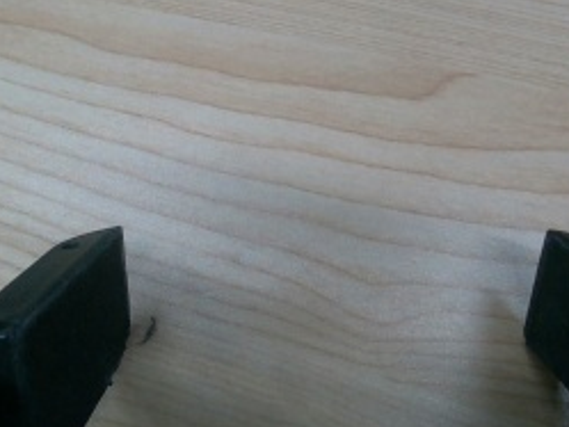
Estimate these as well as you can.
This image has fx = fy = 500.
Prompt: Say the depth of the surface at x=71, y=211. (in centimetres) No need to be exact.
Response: ~12cm

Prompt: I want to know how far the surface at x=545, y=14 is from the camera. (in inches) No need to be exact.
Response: ~6in

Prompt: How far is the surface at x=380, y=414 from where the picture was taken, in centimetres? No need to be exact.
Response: ~10cm

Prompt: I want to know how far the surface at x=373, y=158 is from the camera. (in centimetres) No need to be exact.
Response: ~12cm

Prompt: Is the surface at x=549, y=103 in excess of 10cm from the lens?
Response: yep

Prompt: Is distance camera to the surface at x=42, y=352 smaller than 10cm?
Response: yep

